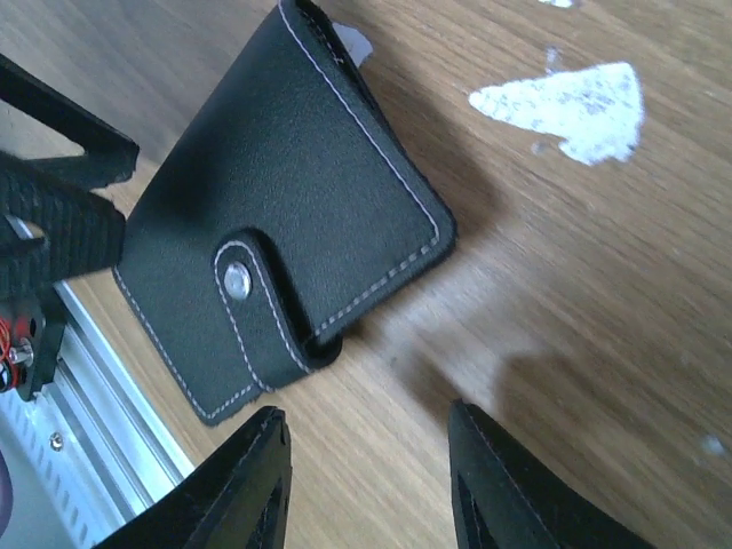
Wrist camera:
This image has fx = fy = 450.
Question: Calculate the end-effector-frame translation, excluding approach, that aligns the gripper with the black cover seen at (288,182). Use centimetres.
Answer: 1.9 to the left, 4.5 up

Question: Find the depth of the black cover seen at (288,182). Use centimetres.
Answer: 10.6

